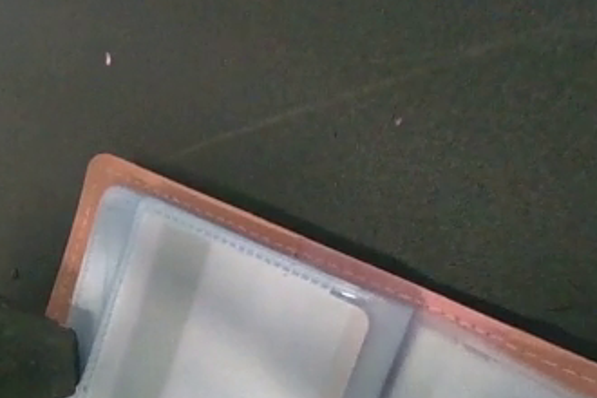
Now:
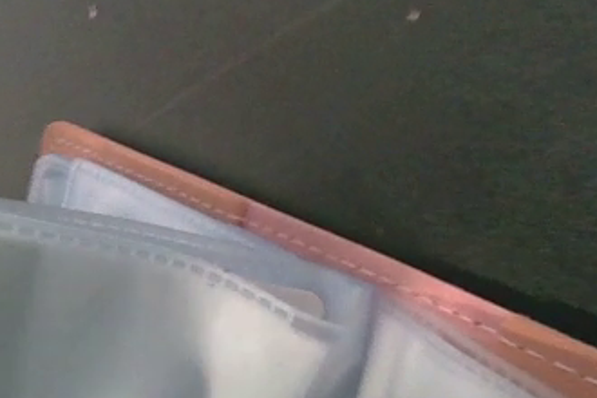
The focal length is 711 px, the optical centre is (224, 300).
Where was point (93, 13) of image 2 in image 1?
[108, 60]
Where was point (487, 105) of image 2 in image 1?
[448, 189]
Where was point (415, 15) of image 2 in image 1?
[399, 121]
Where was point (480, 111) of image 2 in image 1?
[443, 192]
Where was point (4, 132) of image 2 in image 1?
[5, 143]
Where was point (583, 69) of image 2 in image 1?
[510, 177]
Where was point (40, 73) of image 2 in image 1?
[49, 98]
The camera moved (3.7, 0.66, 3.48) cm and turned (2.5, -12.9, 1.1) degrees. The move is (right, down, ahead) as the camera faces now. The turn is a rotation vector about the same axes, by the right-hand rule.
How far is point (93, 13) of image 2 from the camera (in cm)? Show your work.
In image 1: (108, 60)
Lens distortion: small
With the camera's turn undone = (108, 60) rotated by (-2.5, 12.9, -1.1) degrees = (265, 97)
Parallax in x = 265 − 93 = 172 px
Pixels from centre = 265 − 224 = 41 px
Depth = (focal length × move right − pixels from centre × move ahead) ÷ parallax = (711 × 3.7 − 41 × 3.48) ÷ 172 = (2630.7 − 142.68) ÷ 172 = 2488.02 ÷ 172 = 14.5 cm
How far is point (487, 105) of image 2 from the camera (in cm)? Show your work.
In image 1: (448, 189)
Lens distortion: small
With the camera's turn undone = (448, 189) rotated by (-2.5, 12.9, -1.1) degrees = (637, 204)
Parallax in x = 637 − 487 = 150 px
Pixels from centre = 637 − 224 = 413 px
Depth = (focal length × move right − pixels from centre × move ahead) ÷ parallax = (711 × 3.7 − 413 × 3.48) ÷ 150 = (2630.7 − 1437.24) ÷ 150 = 1193.46 ÷ 150 = 8.0 cm
